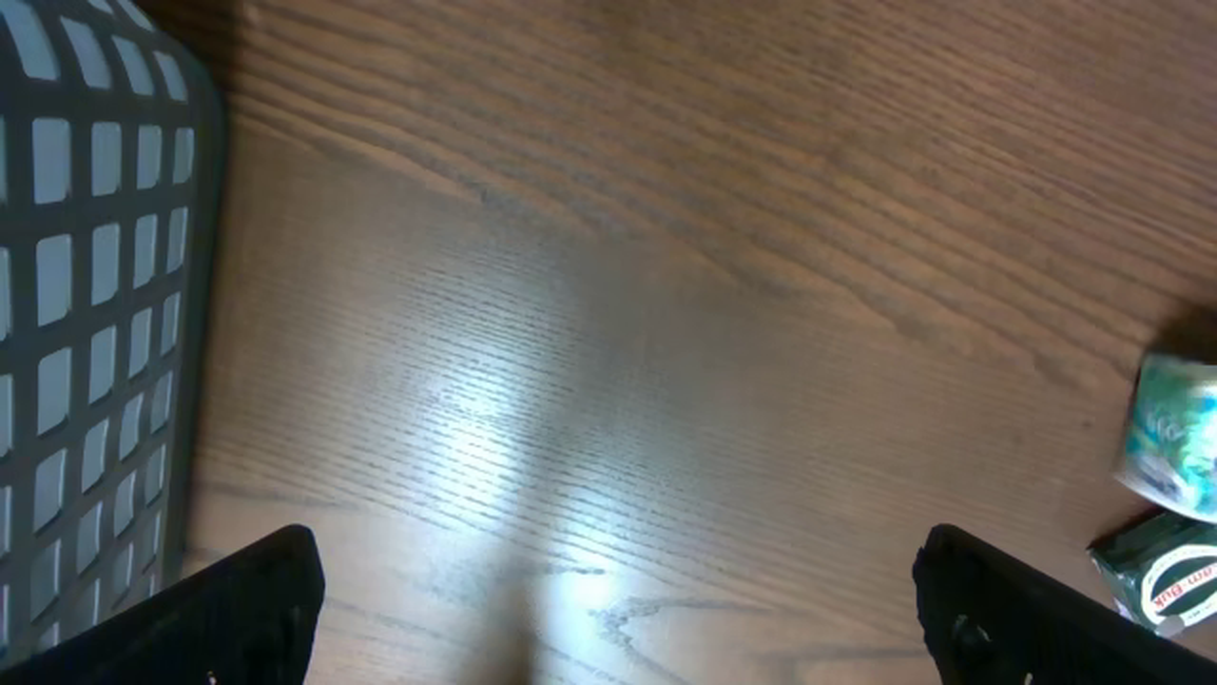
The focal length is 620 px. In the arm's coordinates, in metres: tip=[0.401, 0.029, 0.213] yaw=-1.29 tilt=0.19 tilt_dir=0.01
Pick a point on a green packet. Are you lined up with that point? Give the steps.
Green packet: at (1155, 560)
Going straight down, the gripper lands at: (587, 294)
Offset right in the image ≈ 0.317 m
Offset up in the image ≈ -0.147 m
Image right, in the arm's axes = (cos(yaw), sin(yaw)) = (cos(-1.29), sin(-1.29)) = (0.277, -0.961)
Image up, in the arm's axes = (-sin(yaw), cos(yaw)) = (0.961, 0.277)
Move = offset right · image right + offset up · image up = 0.317 · (0.277, -0.961) + (-0.147) · (0.961, 0.277) = (-0.053, -0.345) m
Goal = tip + move = (0.401, 0.029) + (-0.053, -0.345) = (0.348, -0.316) m
Length of the move = √((-0.053)² + (-0.345)²) = 0.349 m
Lined up (within 0.02 m)? 0.349 ≥ 0.02, so no
